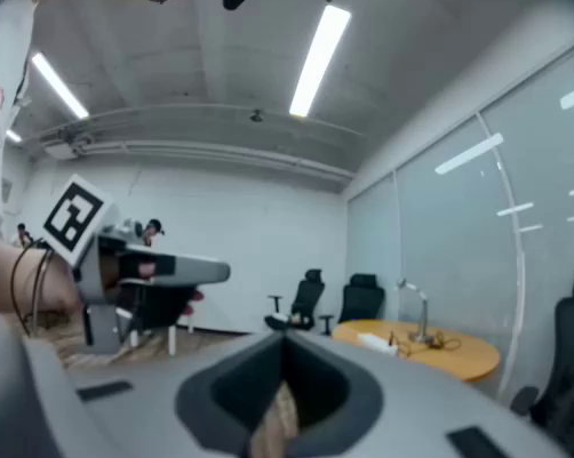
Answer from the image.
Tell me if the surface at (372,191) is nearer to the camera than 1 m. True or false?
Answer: false
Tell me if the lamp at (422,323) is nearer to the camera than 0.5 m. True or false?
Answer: false
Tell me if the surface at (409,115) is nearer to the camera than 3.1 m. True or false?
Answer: true
